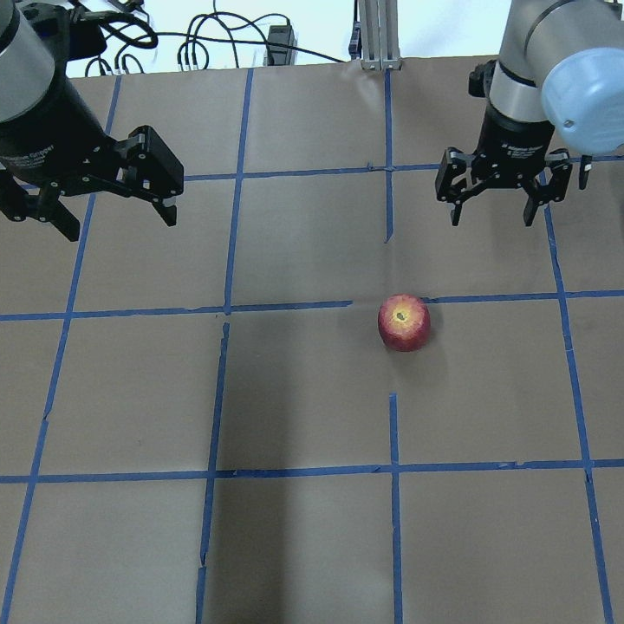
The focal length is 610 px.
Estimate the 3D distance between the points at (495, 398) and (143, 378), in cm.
49.3
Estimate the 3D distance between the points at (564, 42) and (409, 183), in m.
0.516
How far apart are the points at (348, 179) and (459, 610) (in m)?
0.642
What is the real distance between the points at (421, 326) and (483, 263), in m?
0.170
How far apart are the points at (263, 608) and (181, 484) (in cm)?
19.0
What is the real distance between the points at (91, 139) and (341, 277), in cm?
49.2
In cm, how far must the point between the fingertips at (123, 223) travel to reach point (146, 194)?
6.7
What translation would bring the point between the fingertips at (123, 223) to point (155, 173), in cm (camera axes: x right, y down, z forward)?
5.6, -2.9, -7.3
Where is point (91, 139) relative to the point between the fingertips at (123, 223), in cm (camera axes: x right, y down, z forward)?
2.5, -4.4, -11.5
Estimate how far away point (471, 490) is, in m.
0.770
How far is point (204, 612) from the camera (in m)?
0.725
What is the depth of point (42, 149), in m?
0.416
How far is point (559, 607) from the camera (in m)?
0.707
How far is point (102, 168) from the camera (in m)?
0.474
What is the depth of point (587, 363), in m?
0.833
